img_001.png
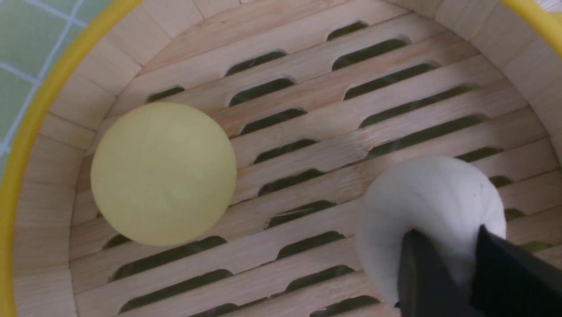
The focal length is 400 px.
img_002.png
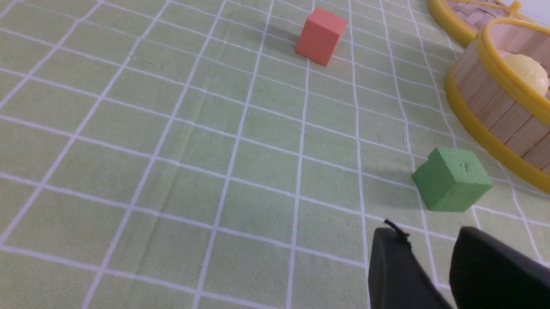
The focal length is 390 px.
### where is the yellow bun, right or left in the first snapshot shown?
left

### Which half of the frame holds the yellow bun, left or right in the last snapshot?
right

